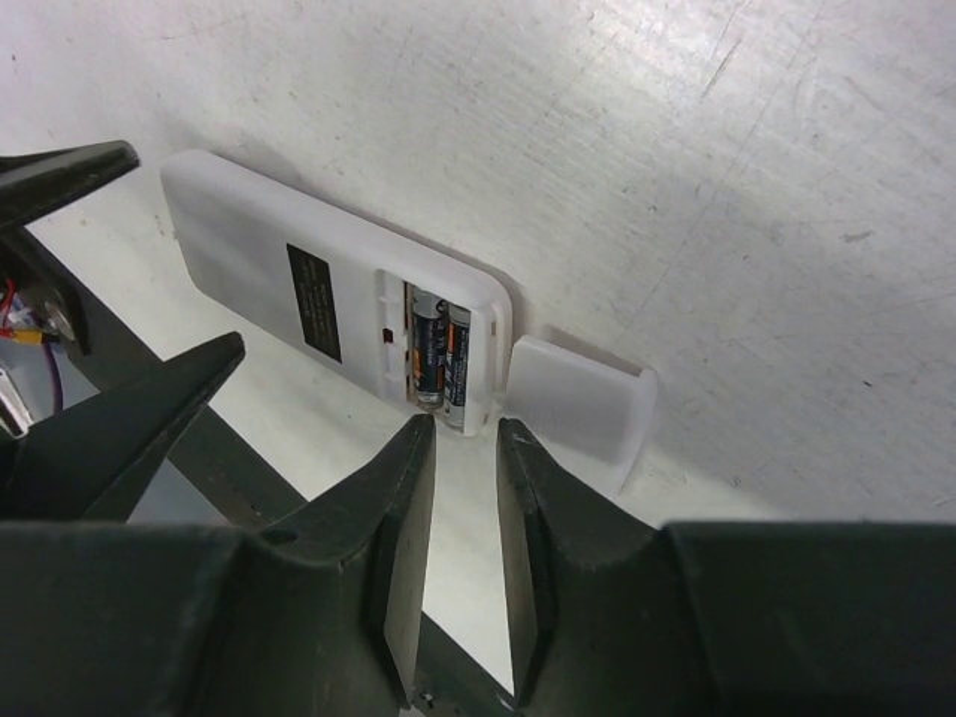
Query: The thin lid: nearer than 80 mm to the end effector's fingertips?
Result: yes
Query: Estimate the distance from the camera to the small dark label at (309,272). [millimetres] No need to be exact.
Result: 167 mm
Query: Which way is the small dark label at (309,272), left or right of the gripper jaws?
Result: left
Query: fingertips to the small cylindrical battery at (459,317), forward component along the gripper's axis only (millimetres)? No need to be exact.
Result: 20 mm
